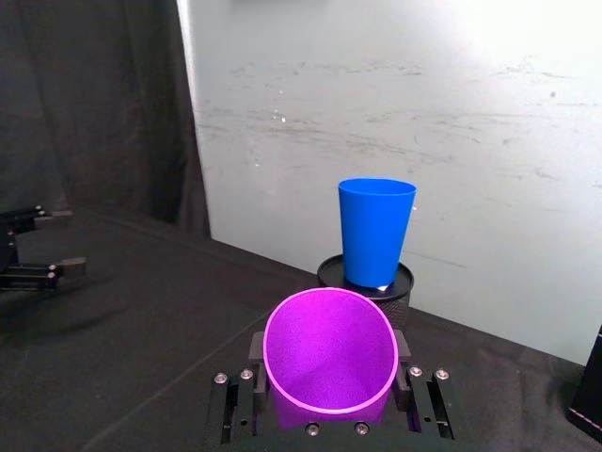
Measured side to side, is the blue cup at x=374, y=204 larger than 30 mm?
yes
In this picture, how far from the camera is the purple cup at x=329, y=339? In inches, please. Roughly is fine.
approx. 7 in
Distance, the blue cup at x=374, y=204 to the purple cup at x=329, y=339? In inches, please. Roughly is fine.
approx. 5 in
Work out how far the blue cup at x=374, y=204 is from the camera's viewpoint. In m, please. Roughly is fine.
approx. 0.28 m
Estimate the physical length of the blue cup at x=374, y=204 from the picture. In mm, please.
approx. 95 mm
